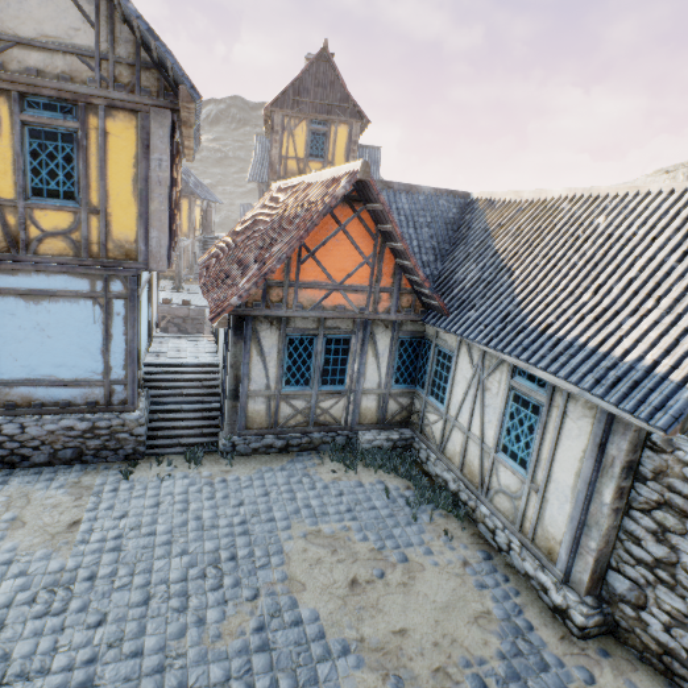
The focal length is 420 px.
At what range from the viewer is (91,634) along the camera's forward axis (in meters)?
5.36

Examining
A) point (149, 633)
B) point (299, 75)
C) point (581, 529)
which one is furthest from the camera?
point (299, 75)

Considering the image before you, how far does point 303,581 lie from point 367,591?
95 centimetres

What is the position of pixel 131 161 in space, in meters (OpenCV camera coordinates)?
(-3.96, -3.40, 7.39)

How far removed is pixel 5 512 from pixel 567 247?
1084cm

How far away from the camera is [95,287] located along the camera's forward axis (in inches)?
306

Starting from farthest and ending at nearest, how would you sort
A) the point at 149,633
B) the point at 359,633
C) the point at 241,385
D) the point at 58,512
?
1. the point at 241,385
2. the point at 58,512
3. the point at 359,633
4. the point at 149,633

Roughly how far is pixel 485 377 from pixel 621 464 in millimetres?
2686

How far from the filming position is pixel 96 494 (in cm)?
769

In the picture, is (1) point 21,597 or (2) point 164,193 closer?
(1) point 21,597

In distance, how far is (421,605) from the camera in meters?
6.51

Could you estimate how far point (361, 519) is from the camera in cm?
808

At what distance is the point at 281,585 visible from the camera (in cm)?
646

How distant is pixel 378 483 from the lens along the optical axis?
926cm

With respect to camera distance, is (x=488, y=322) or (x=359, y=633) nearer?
(x=359, y=633)

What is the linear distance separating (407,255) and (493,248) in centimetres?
250

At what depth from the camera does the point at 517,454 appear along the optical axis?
759cm

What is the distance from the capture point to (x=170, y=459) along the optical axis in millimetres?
9028

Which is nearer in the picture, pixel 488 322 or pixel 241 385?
pixel 488 322

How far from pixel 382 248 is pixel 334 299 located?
58.0 inches

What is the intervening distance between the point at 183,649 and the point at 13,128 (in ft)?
27.4

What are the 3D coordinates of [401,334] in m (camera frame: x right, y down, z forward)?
(1.33, -0.27, 10.08)

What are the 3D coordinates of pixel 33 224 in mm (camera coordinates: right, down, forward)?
(-5623, -2169, 7184)
